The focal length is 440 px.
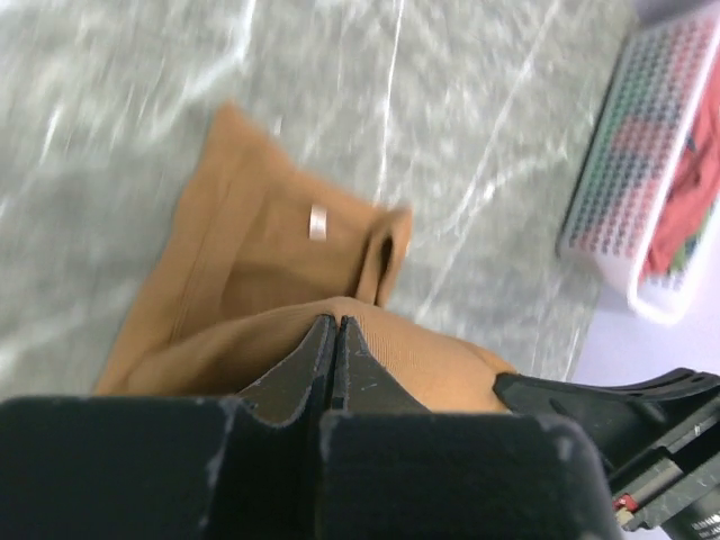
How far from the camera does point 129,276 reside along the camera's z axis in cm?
23.1

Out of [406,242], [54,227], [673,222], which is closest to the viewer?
[54,227]

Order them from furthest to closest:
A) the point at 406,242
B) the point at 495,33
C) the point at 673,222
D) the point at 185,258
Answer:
the point at 673,222
the point at 495,33
the point at 406,242
the point at 185,258

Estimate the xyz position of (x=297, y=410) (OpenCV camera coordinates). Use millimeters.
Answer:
(-10, 22, 72)

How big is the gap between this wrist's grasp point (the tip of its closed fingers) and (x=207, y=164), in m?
0.139

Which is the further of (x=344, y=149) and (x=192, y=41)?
(x=344, y=149)

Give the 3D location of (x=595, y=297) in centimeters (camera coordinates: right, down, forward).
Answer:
(36.3, 3.8, 66.9)

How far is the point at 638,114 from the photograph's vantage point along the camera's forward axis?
478 millimetres

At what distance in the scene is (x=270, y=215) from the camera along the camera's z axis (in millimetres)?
265

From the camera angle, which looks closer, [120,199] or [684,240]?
[120,199]

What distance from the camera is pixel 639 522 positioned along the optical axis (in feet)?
0.752

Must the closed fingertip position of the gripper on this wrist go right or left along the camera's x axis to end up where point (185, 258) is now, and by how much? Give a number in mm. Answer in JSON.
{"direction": "left", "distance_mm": 88}

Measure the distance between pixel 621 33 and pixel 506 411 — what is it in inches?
18.99

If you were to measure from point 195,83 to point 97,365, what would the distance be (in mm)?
157

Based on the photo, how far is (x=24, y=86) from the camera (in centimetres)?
18.5

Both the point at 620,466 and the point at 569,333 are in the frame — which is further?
the point at 569,333

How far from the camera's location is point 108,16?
0.647 ft

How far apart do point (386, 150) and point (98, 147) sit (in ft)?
0.615

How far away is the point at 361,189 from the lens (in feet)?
1.043

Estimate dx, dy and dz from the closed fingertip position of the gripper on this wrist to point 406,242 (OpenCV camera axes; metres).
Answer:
(0.044, -0.041, 0.196)

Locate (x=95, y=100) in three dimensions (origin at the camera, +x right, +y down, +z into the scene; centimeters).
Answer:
(-12.2, -8.0, 20.2)

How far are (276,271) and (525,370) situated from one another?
418 millimetres

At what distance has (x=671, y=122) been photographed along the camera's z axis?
1.452 ft

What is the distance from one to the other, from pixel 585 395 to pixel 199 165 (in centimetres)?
26.0

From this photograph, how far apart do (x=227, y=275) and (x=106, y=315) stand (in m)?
0.065

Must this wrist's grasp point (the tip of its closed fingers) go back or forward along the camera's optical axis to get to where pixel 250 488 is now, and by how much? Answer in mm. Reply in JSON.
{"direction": "back", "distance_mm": 105}

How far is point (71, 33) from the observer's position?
0.190 meters
